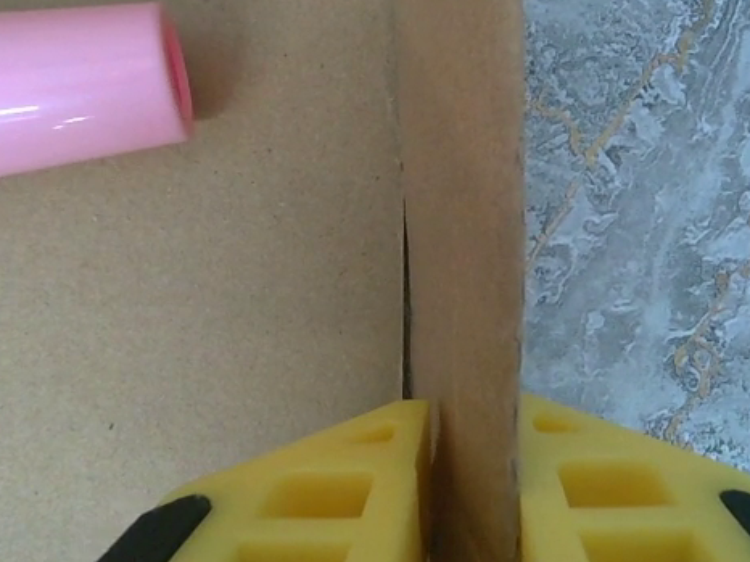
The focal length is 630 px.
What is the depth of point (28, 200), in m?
0.11
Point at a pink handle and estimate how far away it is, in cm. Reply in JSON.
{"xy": [66, 84], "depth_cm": 8.8}
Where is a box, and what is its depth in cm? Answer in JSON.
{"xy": [168, 313], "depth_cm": 10.8}
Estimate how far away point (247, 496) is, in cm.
6.5
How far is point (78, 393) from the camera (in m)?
0.11
